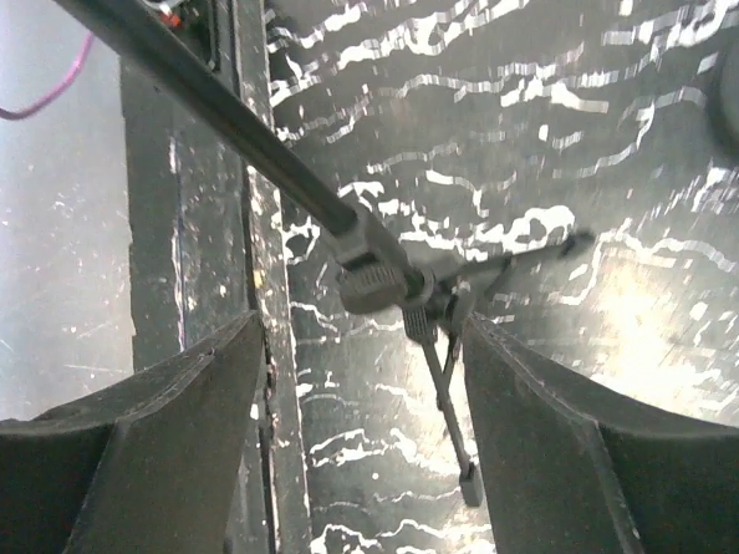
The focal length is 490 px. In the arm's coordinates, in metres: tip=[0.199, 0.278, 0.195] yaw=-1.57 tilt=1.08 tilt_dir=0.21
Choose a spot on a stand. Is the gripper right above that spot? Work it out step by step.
Stand: at (434, 295)
Going straight down, the gripper lands at: (414, 331)
Error right in the picture ~ 0.008 m
Error up in the picture ~ 0.015 m
Picture right, in the arm's axes = (cos(yaw), sin(yaw)) = (cos(-1.57), sin(-1.57)) = (0.001, -1.000)
Picture up, in the arm's axes = (-sin(yaw), cos(yaw)) = (1.000, 0.001)
Move = error right * picture right + error up * picture up = 0.008 * (0.001, -1.000) + 0.015 * (1.000, 0.001) = (0.015, -0.008) m
Goal = tip + move = (0.199, 0.278) + (0.015, -0.008) = (0.214, 0.270) m
Length of the move = sqrt(0.015**2 + (-0.008)**2) = 0.017 m
Lined up (within 0.02 m)? 0.017 < 0.02, so yes
